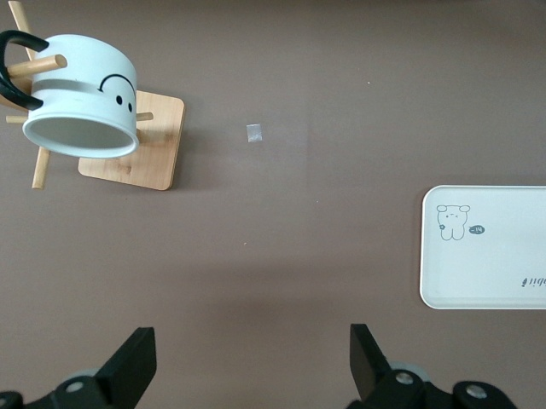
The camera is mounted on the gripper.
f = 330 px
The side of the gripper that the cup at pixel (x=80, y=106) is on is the left.
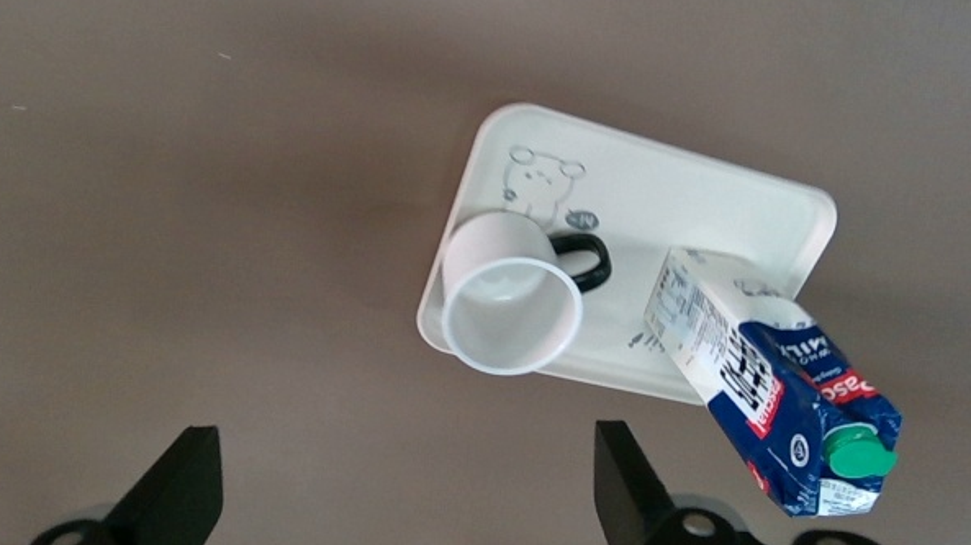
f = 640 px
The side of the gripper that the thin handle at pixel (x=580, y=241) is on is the right.
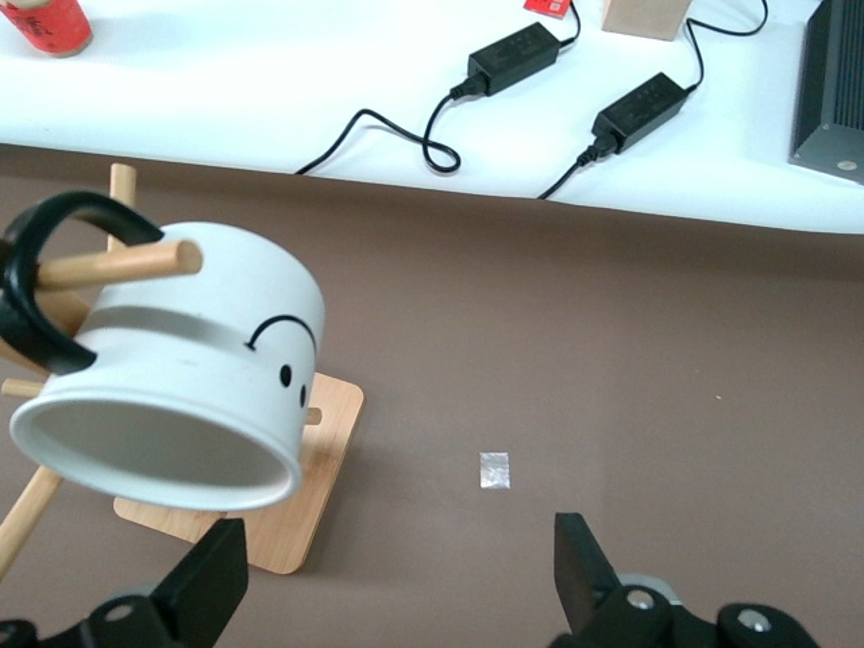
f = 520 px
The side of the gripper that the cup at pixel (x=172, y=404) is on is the left.
